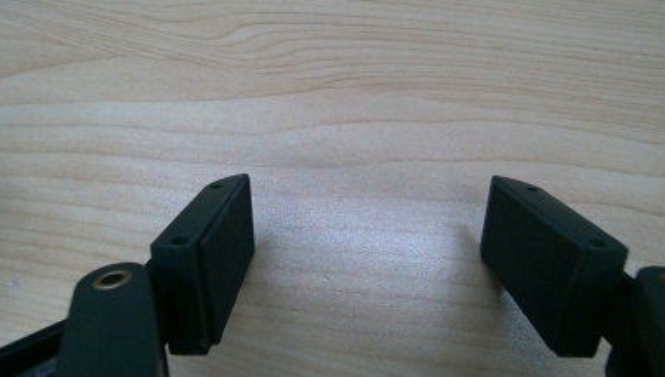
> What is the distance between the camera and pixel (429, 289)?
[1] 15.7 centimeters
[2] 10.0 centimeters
[2]
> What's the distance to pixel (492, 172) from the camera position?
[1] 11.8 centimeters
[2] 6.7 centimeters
[1]
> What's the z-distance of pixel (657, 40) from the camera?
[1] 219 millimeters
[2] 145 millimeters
[2]
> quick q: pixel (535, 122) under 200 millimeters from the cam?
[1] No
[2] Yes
[2]
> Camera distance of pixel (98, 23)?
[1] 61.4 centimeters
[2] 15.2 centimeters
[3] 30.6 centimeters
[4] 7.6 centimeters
[2]
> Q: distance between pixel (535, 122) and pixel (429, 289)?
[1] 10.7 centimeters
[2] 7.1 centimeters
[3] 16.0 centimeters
[2]
